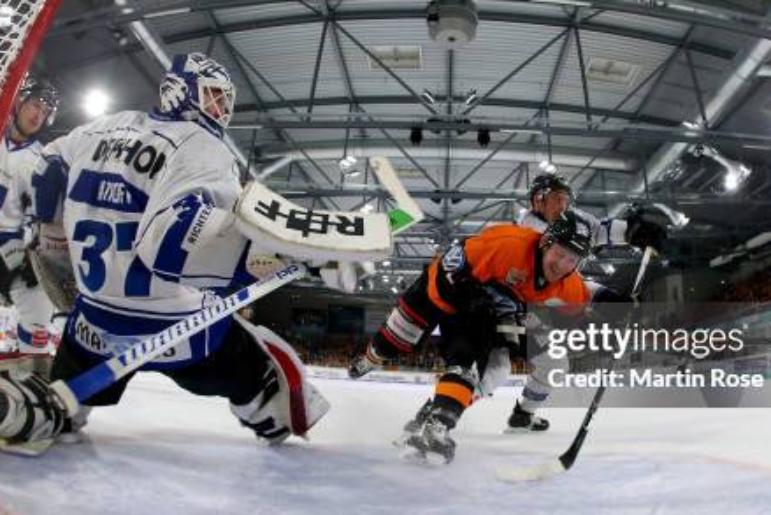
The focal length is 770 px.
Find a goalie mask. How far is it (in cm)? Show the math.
Pixel: (197, 92)
Edge pixels: (165, 72), (230, 113)
Apparent size = √((230 - 165)² + (113 - 72)²) = 77 px
Real size ≈ 22.5 cm
Distance = focal length · real size / apparent size = 770 · 22.5 / 77 = 225.0 cm
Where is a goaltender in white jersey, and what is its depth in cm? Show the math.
Pixel: (155, 266)
Edge pixels: (151, 368), (180, 55)
Apparent size = √((180 - 151)² + (368 - 55)²) = 314 px
Real size ≈ 86.9 cm
Distance = focal length · real size / apparent size = 770 · 86.9 / 314 = 213.1 cm
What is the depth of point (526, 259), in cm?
292.6
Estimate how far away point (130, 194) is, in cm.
211.8
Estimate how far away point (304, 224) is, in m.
1.71
